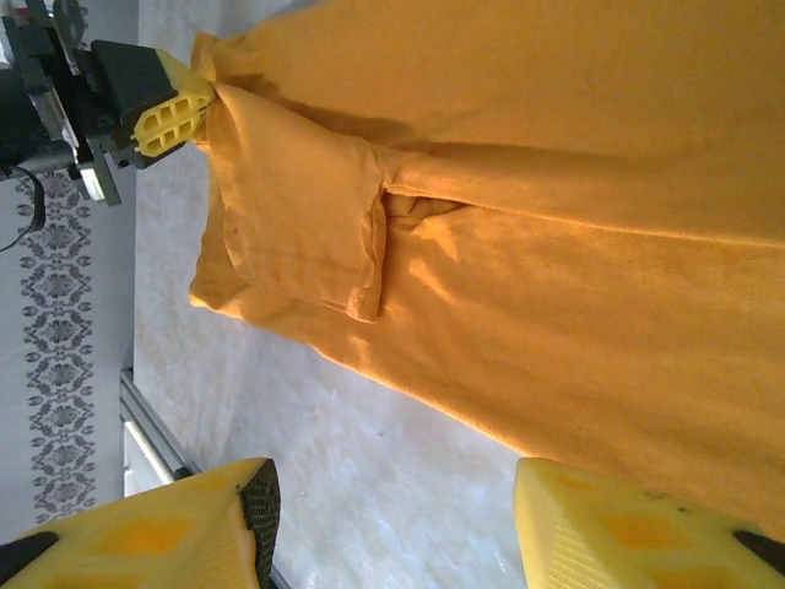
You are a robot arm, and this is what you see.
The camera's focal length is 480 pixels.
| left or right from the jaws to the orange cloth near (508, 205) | right |
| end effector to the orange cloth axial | 5 inches |
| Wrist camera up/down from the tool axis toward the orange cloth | up |
